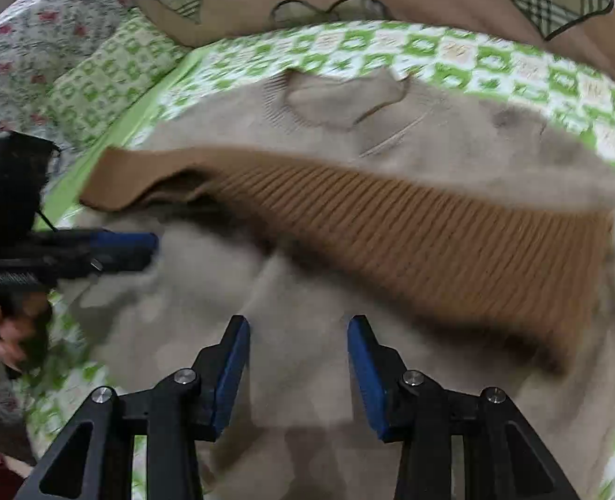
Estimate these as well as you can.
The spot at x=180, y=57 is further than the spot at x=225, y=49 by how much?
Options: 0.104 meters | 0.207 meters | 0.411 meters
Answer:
0.104 meters
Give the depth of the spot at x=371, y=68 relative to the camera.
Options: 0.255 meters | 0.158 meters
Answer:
0.255 meters
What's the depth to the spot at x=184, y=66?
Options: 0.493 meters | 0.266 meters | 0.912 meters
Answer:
0.493 meters
